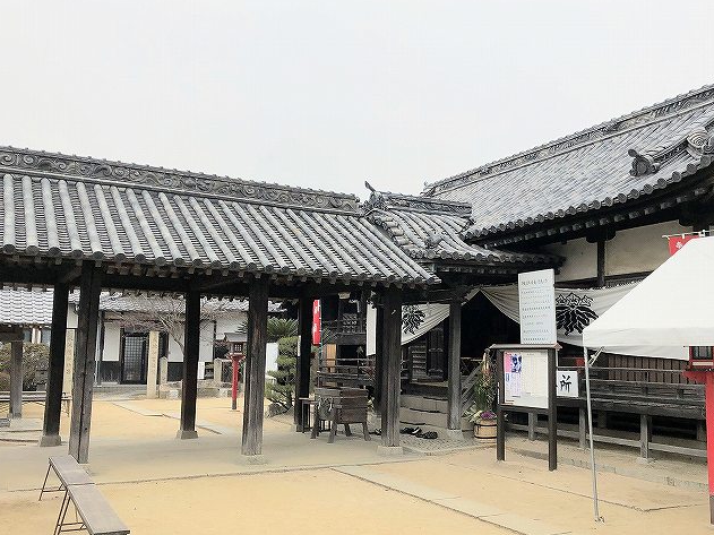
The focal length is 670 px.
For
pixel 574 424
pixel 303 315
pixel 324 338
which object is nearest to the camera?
pixel 574 424

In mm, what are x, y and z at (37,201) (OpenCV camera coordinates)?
(-4812, -982, 10425)

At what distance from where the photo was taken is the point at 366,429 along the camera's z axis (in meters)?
13.3

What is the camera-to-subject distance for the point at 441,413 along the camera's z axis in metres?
13.7

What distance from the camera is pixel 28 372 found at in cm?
2811

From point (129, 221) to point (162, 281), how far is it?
110 inches

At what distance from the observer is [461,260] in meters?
12.4

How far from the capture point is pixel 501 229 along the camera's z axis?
1276 cm

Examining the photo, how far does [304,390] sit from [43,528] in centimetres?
843

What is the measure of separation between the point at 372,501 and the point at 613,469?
13.8ft

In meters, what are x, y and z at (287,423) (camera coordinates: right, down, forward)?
(-1.84, 4.18, 17.83)

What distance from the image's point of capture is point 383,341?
12373mm

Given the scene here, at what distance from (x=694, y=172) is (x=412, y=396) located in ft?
25.8

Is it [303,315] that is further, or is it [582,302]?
[303,315]

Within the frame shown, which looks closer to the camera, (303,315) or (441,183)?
(303,315)

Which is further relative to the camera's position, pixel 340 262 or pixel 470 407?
pixel 470 407

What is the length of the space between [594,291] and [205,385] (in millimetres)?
21579

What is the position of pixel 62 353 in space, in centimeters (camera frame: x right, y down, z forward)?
(-548, 162, 1273)

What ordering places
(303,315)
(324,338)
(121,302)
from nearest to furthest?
1. (303,315)
2. (324,338)
3. (121,302)

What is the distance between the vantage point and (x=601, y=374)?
1189 cm

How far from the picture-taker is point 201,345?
1422 inches

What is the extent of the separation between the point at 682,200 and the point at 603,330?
3.84 metres

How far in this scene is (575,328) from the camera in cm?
1213
